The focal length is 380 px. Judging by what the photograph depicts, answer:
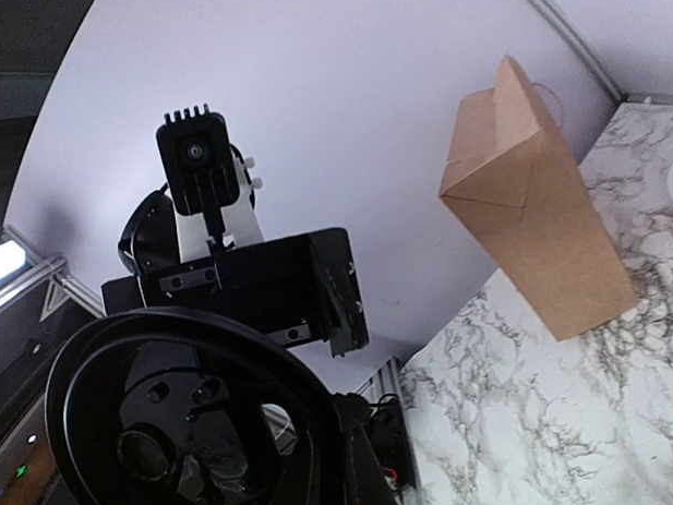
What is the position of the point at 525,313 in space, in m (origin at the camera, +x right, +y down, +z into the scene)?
(0.287, 0.092, 0.519)

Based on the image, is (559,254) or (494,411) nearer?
(559,254)

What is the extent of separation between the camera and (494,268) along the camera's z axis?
0.703 m

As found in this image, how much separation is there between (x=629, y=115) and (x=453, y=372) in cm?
56.3

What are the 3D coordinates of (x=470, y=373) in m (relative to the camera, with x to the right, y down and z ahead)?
(0.211, 0.189, 0.545)

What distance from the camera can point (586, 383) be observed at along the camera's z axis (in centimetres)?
35.3

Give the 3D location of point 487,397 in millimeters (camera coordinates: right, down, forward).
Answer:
(216, 206, 482)

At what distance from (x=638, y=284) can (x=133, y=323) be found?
502 mm

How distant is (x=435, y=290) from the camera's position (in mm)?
719

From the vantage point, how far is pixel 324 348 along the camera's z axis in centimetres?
78.5

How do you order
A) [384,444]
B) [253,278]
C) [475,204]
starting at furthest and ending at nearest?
1. [384,444]
2. [475,204]
3. [253,278]

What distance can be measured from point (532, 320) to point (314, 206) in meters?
0.408

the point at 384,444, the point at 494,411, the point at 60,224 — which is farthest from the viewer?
the point at 60,224

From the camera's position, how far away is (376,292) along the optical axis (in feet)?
2.372

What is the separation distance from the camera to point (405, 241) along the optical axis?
2.251 feet

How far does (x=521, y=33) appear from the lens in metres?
0.552

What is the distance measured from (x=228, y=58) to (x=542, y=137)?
1.703 feet

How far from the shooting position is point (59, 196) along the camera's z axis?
0.642 m

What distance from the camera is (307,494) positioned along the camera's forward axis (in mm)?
63

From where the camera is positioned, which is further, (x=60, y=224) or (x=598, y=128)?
(x=60, y=224)

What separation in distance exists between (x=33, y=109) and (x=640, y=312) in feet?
9.329

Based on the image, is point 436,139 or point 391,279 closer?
point 436,139

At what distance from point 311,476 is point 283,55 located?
0.632 meters
